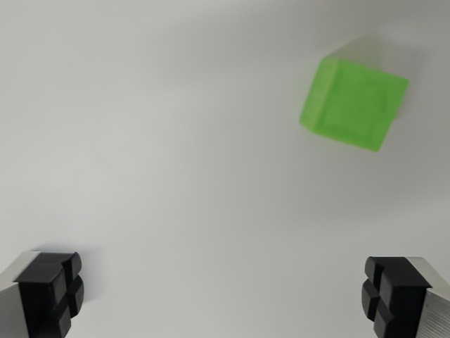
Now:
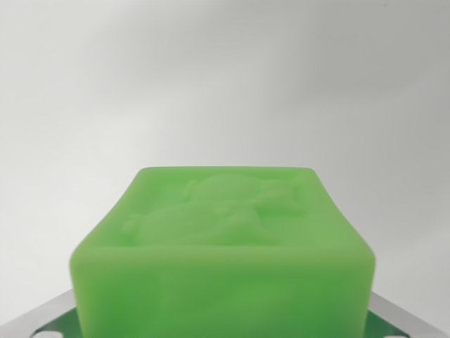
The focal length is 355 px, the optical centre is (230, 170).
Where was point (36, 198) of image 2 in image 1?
[133, 128]
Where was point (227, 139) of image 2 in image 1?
[282, 118]
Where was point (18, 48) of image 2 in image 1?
[156, 17]
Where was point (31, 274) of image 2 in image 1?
[109, 185]
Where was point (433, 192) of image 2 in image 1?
[415, 189]
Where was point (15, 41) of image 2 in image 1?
[156, 11]
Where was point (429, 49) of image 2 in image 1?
[435, 88]
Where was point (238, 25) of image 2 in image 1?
[313, 40]
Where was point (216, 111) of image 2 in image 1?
[280, 96]
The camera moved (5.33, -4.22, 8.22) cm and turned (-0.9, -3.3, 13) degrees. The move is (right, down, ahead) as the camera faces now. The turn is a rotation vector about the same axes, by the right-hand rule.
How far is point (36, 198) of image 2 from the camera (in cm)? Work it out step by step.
In image 1: (133, 128)
Lens distortion: small
With the camera's turn undone = (133, 128) rotated by (0.9, 3.3, -13) degrees = (147, 143)
Shift in x = 147 - 36 = 111 px
Pixels from centre = 147 - 230 = -83 px
Depth = (focal length * move right - pixels from centre * move ahead) / shift = (355 * 5.33 - (-83) * 8.22) / 111 = (1892.15 - (-682.26)) / 111 = 2574.41 / 111 = 23.2 cm
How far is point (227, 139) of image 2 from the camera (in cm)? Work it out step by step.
In image 1: (282, 118)
Lens distortion: small
With the camera's turn undone = (282, 118) rotated by (0.9, 3.3, -13) degrees = (289, 99)
Shift in x = 289 - 227 = 62 px
Pixels from centre = 289 - 230 = 59 px
Depth = (focal length * move right - pixels from centre * move ahead) / shift = (355 * 5.33 - 59 * 8.22) / 62 = (1892.15 - 484.98) / 62 = 1407.17 / 62 = 22.7 cm
